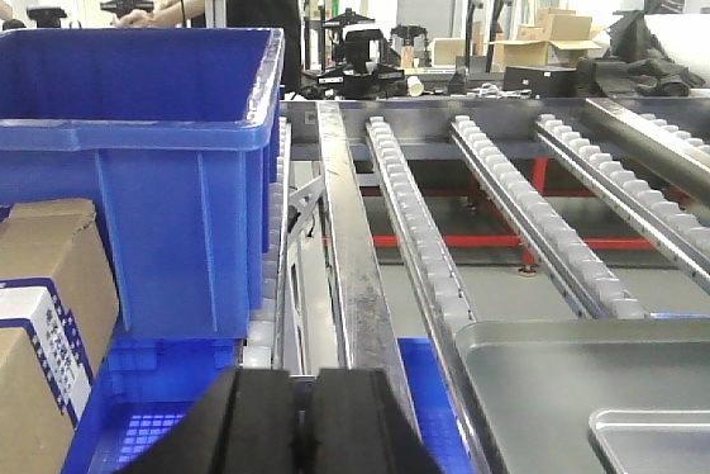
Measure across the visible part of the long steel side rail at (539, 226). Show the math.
Real size ≈ 4.8 cm
Endpoints: (524, 241), (556, 212)
Apparent size = sqrt((556 - 524)^2 + (241 - 212)^2) = 43 px
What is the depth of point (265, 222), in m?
0.557
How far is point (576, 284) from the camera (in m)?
0.609
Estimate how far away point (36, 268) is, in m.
0.362
